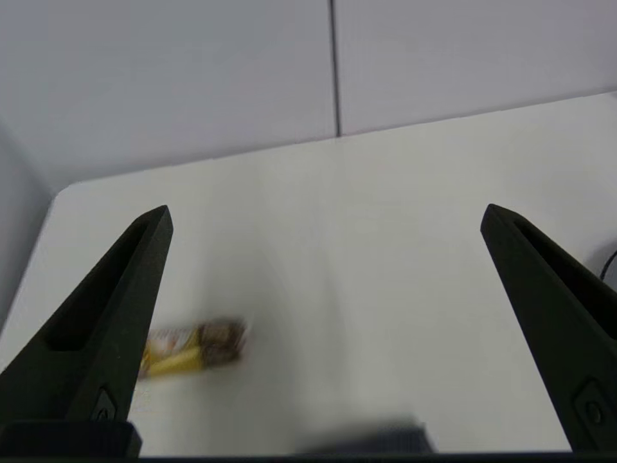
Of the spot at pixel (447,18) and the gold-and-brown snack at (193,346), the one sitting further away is the spot at pixel (447,18).
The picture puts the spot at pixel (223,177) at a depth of fifty-two centimetres.
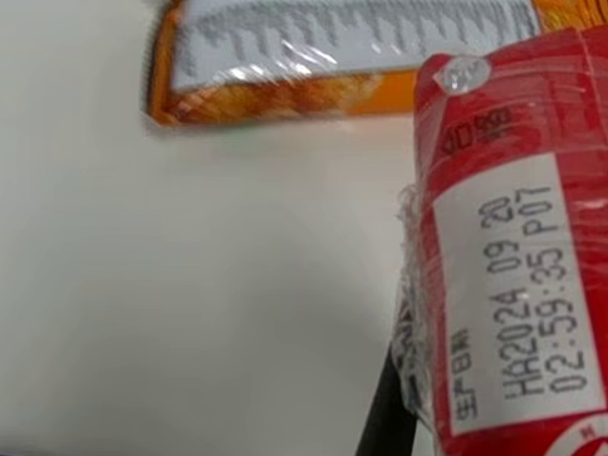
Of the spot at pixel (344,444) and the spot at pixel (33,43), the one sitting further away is the spot at pixel (33,43).
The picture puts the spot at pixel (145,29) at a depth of forty-one centimetres.
